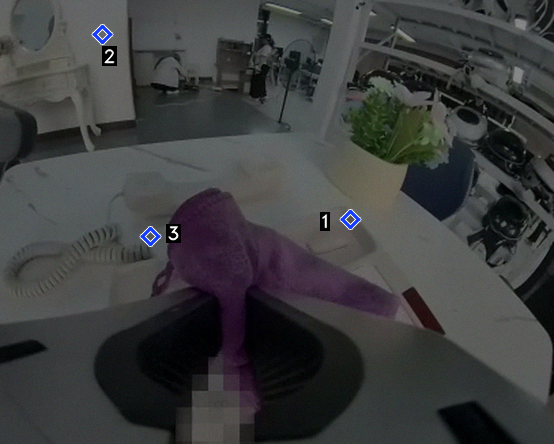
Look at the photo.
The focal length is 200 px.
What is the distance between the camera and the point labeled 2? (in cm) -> 96.2 centimeters
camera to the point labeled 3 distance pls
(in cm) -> 19.2 centimeters
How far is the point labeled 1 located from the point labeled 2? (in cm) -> 244.7 centimeters
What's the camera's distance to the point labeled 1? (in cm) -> 18.2 centimeters
